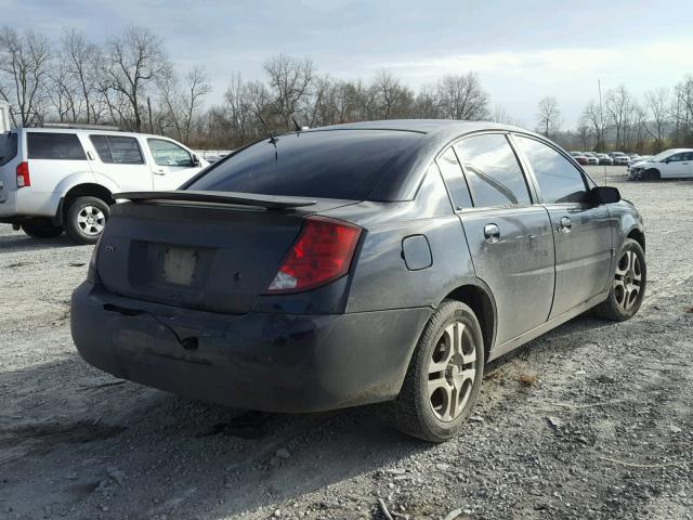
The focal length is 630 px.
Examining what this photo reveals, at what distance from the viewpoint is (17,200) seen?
9938mm

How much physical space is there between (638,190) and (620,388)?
23592 mm

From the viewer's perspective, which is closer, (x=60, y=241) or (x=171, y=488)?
(x=171, y=488)

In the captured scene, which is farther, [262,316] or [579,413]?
[579,413]

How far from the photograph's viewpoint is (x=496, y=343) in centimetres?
351

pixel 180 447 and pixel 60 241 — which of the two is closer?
pixel 180 447

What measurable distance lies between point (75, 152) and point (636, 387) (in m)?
9.69

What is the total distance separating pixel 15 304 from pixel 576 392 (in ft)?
17.6

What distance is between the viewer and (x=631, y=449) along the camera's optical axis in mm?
3068

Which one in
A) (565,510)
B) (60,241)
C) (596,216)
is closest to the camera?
(565,510)

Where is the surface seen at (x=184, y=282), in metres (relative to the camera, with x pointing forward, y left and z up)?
(2.82, 0.72, -0.10)

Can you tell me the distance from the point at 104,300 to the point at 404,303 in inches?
56.8

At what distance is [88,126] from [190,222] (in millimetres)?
9784

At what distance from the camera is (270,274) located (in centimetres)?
261

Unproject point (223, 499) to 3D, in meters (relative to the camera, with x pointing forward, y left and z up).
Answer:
(2.66, 0.52, -1.01)

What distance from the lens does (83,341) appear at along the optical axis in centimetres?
309

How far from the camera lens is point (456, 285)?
3.06 metres

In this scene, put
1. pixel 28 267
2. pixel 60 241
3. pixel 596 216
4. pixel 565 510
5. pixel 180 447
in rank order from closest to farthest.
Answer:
pixel 565 510, pixel 180 447, pixel 596 216, pixel 28 267, pixel 60 241

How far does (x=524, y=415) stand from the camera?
3.47m

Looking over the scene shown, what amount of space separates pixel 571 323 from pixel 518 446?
2.40m

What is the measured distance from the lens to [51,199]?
10250mm

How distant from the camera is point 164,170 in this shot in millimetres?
11812

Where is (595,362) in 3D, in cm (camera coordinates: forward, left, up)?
(430, -169, -70)
